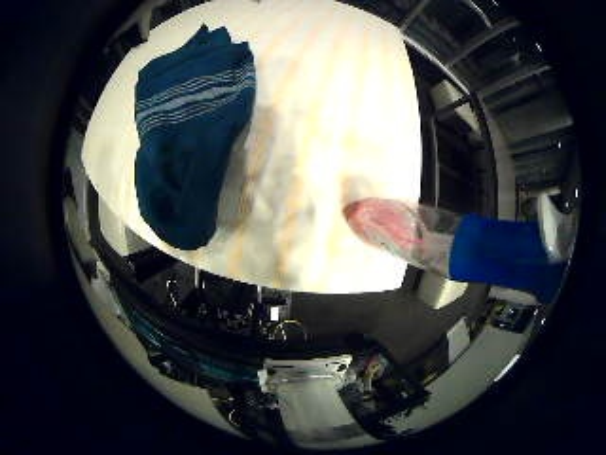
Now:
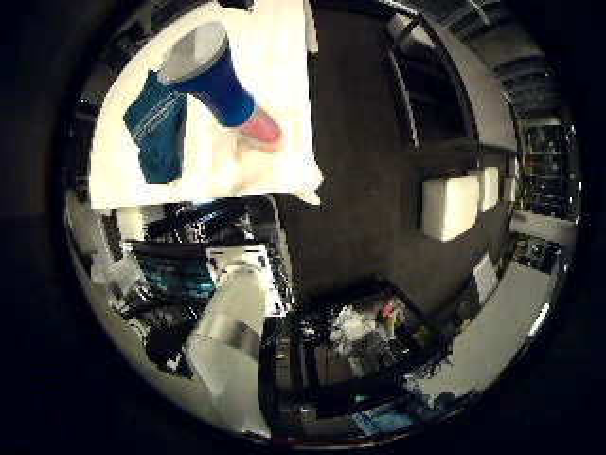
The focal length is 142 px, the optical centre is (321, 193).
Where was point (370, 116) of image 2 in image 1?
hidden
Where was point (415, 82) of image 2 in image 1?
[443, 153]
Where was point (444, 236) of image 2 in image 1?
[437, 304]
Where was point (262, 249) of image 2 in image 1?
[347, 361]
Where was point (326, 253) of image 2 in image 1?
[322, 305]
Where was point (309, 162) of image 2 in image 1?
[403, 263]
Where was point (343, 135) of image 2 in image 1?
hidden
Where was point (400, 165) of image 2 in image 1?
hidden
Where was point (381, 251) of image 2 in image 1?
[375, 310]
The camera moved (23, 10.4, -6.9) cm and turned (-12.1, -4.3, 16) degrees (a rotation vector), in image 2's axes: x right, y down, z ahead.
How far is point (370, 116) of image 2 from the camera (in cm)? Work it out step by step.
Same point in image 1: hidden, so can't triangulate
Depth ≈ 99.3 cm
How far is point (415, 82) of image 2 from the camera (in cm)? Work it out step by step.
Same point in image 1: (443, 153)
Lens distortion: too large to triangulate
Depth ≈ 98.0 cm
